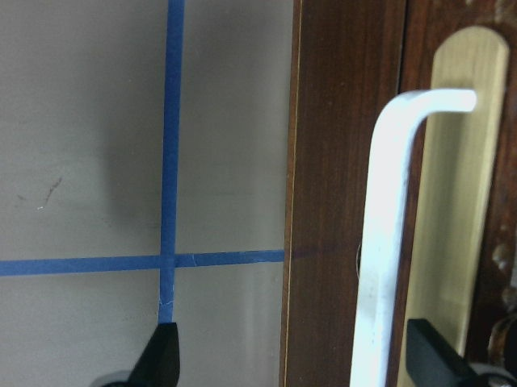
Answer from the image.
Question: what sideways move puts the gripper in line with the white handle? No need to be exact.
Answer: Centering the tool tip on the white handle calls for a sideways translation of 32 mm to the right.

